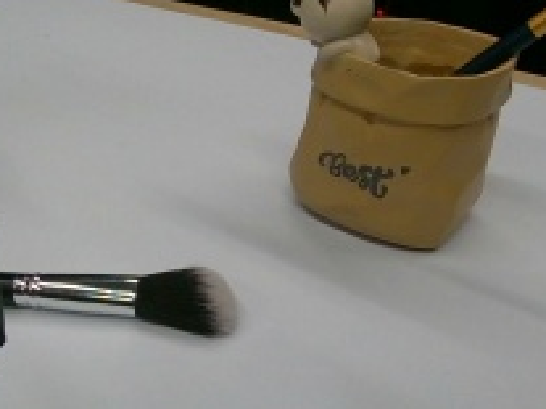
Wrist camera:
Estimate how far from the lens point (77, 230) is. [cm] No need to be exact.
25 cm
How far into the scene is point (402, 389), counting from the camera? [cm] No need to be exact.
18 cm
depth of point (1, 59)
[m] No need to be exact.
0.44 m
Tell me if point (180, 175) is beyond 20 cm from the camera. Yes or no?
yes
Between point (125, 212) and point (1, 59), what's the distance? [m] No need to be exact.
0.26 m
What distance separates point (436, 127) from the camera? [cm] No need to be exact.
21 cm
